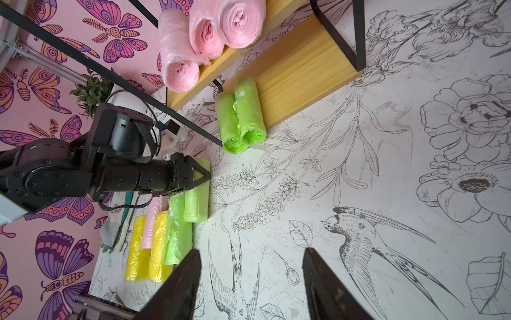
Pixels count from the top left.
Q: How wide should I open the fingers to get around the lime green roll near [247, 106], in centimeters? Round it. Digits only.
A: 5
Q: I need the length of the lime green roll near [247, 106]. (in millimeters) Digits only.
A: 136
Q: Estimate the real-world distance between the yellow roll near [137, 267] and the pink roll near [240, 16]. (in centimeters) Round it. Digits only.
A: 52
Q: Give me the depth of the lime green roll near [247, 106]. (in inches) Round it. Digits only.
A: 14
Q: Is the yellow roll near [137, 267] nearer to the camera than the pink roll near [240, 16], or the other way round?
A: pink roll
